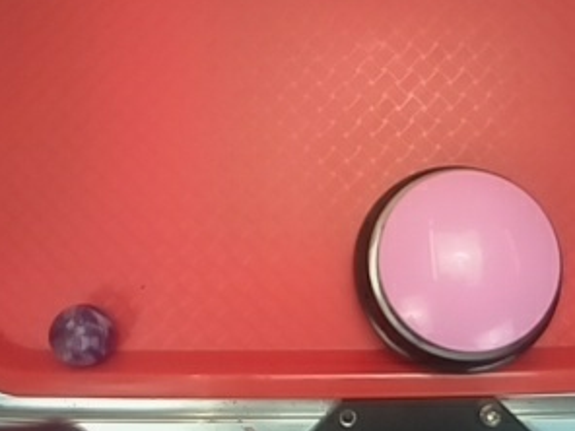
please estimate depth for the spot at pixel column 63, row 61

29.7 cm

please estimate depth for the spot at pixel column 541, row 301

23.2 cm

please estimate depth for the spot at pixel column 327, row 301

27.9 cm

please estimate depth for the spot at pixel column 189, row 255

28.5 cm

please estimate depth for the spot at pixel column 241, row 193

28.5 cm

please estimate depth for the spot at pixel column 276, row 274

28.1 cm

